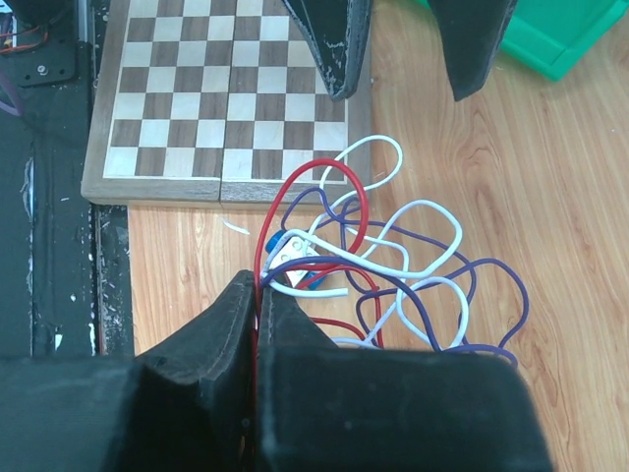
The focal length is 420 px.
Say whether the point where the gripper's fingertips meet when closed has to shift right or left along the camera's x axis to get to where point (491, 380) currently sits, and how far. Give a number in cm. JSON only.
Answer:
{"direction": "right", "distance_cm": 3.5}

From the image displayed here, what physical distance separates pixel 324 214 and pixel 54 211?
0.927 feet

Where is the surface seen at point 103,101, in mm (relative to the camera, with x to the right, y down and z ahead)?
(-222, -141, 421)

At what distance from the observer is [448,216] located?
426 mm

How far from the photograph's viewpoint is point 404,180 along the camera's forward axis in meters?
0.436

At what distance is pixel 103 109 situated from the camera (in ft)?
1.374

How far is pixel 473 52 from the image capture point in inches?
8.10

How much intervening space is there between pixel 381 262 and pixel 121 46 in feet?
1.176

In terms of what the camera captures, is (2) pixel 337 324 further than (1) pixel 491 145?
No

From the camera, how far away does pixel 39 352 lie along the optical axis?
0.386 m

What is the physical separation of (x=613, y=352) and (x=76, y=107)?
58.7cm

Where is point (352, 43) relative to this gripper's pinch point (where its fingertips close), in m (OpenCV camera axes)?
(0.035, -0.088, 0.009)

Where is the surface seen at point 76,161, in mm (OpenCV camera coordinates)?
(-257, -80, 428)

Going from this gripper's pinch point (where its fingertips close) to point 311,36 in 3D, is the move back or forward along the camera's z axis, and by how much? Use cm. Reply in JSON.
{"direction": "forward", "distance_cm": 2.3}

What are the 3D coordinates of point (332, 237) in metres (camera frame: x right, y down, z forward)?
(0.017, 0.001, 0.419)

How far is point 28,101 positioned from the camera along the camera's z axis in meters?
0.439

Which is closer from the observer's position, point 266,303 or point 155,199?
point 266,303

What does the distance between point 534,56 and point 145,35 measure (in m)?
0.397

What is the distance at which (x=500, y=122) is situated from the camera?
0.450 m

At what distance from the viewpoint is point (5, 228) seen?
408 mm

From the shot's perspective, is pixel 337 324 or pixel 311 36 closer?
pixel 311 36

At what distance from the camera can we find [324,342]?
87mm

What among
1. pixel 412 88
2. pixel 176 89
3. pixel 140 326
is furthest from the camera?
pixel 412 88

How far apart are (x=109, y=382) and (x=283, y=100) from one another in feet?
1.377

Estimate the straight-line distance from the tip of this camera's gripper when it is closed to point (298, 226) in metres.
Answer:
0.277

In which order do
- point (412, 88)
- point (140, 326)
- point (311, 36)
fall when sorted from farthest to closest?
point (412, 88), point (140, 326), point (311, 36)

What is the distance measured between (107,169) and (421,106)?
33.0 cm
